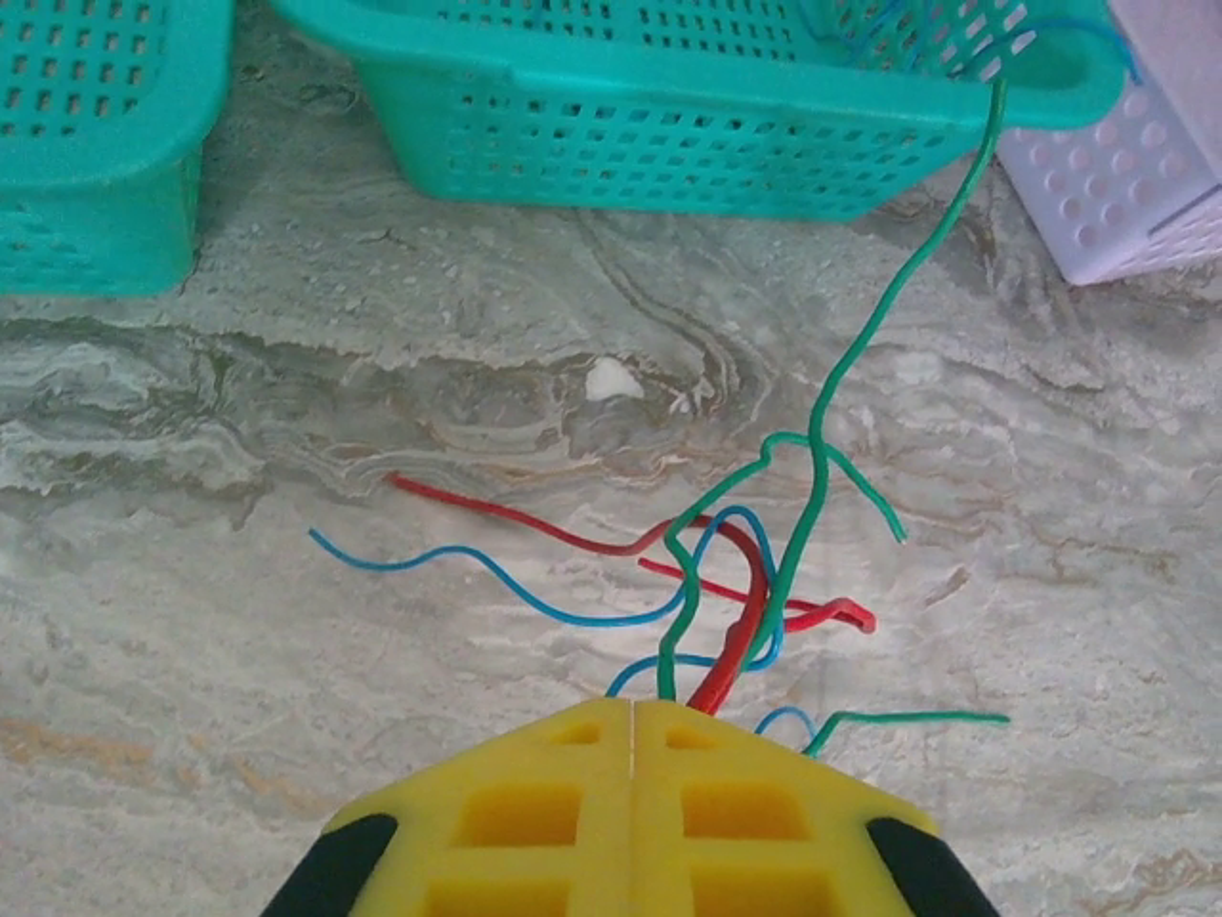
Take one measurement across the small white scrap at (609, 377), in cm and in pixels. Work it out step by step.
Real span: about 1.9 cm
Edges: (585, 380), (634, 376)
Span in the image = sqrt((634 - 585)^2 + (380 - 376)^2) = 49 px
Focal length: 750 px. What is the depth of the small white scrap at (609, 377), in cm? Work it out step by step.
Distance = focal length * real span / span in the image = 750 * 1.9 / 49 = 29.1 cm
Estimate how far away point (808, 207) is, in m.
0.303
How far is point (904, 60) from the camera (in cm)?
31.1
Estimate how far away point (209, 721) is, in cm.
21.3
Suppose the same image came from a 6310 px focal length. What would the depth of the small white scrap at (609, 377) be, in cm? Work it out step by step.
Distance = focal length * real span / span in the image = 6310 * 1.9 / 49 = 244.7 cm
